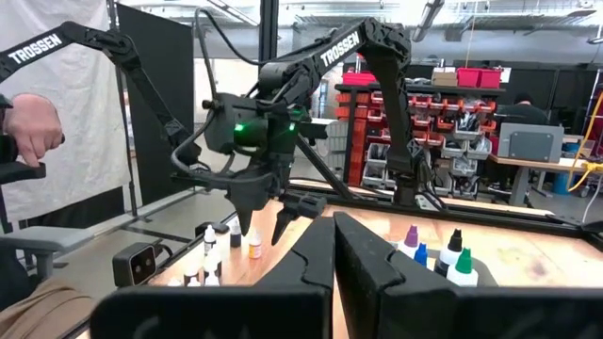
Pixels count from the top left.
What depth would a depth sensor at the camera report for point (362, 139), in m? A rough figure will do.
2.5 metres.

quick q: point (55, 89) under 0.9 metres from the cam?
Nope.

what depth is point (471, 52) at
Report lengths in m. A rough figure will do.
4.2 metres.

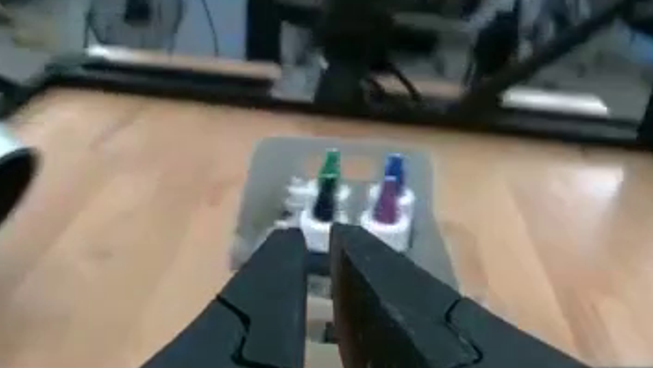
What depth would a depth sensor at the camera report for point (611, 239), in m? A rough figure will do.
0.6 metres.

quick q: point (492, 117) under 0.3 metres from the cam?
Nope.

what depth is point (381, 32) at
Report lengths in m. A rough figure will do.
0.7 metres.

